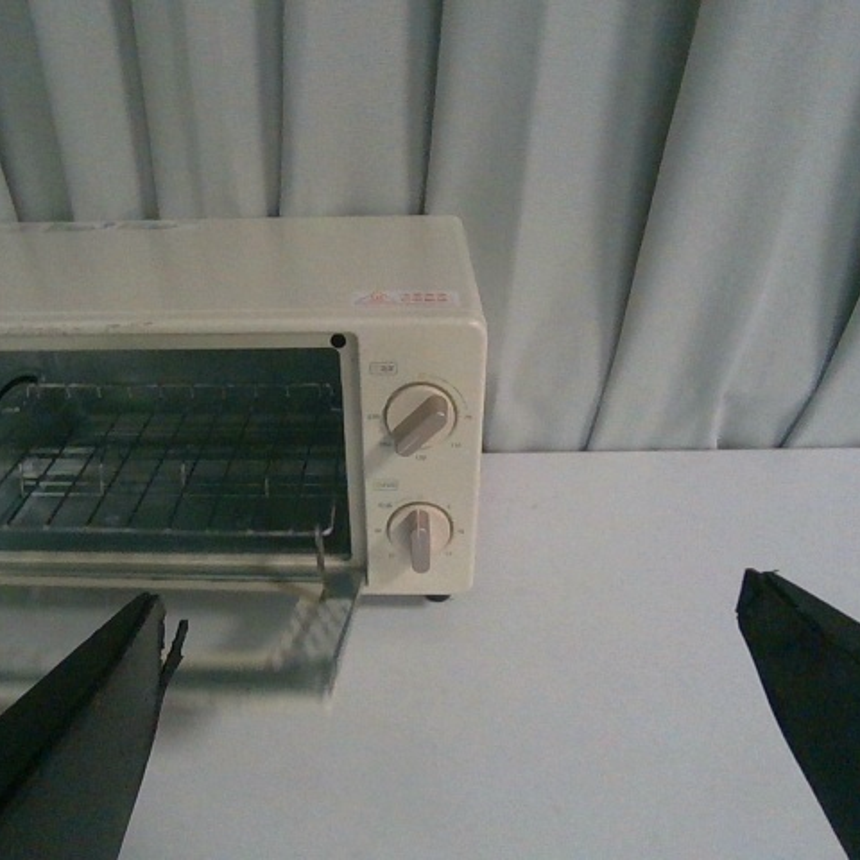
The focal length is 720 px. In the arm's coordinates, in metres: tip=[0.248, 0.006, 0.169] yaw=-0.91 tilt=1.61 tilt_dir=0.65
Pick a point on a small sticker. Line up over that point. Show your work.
Small sticker: pixel (384, 296)
Spot straight below the gripper: below the picture
Offset right in the picture: about 0.000 m
Offset up in the picture: about 0.266 m
Picture right, in the arm's axes = (cos(yaw), sin(yaw)) = (cos(-0.91), sin(-0.91)) = (0.614, -0.790)
Picture up, in the arm's axes = (-sin(yaw), cos(yaw)) = (0.790, 0.614)
Move = offset right * picture right + offset up * picture up = 0.000 * (0.614, -0.790) + 0.266 * (0.790, 0.614) = (0.210, 0.163) m
New position = tip + move = (0.248, 0.006) + (0.210, 0.163) = (0.458, 0.169) m
Distance to move = sqrt(0.210^2 + 0.163^2) = 0.266 m
Already lined up (within 0.02 m)? 0.266 >= 0.02, so no
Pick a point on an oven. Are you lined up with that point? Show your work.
Oven: pixel (219, 416)
Spot straight below the gripper: below the picture
Offset right in the picture: about -0.122 m
Offset up in the picture: about 0.400 m
Picture right, in the arm's axes = (cos(yaw), sin(yaw)) = (cos(-0.91), sin(-0.91)) = (0.614, -0.790)
Picture up, in the arm's axes = (-sin(yaw), cos(yaw)) = (0.790, 0.614)
Move = offset right * picture right + offset up * picture up = -0.122 * (0.614, -0.790) + 0.400 * (0.790, 0.614) = (0.241, 0.342) m
New position = tip + move = (0.248, 0.006) + (0.241, 0.342) = (0.489, 0.348) m
Distance to move = sqrt(0.241^2 + 0.342^2) = 0.418 m
Lined up (within 0.02 m)? 0.418 >= 0.02, so no
